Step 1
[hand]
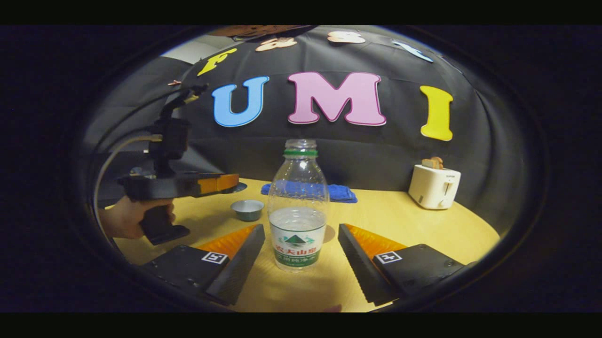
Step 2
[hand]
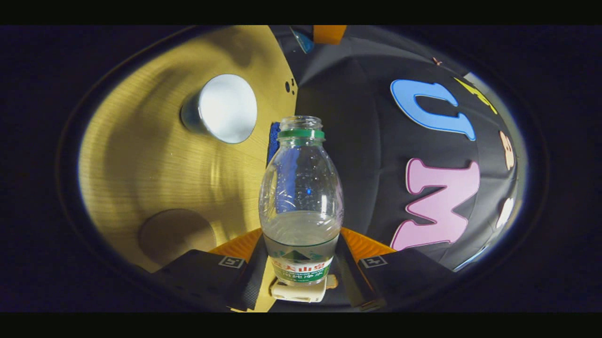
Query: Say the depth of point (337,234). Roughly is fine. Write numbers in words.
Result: Eleven centimetres.
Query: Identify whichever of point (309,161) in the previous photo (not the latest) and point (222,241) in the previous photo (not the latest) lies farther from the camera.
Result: Point (309,161) in the previous photo (not the latest).
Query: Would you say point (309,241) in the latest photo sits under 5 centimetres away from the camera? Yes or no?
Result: No.
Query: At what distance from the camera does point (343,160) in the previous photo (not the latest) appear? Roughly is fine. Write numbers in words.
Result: Sixty centimetres.
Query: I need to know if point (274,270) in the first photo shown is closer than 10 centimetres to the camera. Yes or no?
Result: No.
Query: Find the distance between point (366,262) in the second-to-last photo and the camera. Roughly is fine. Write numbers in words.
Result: Eight centimetres.
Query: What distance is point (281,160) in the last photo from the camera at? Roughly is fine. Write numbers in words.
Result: Ten centimetres.
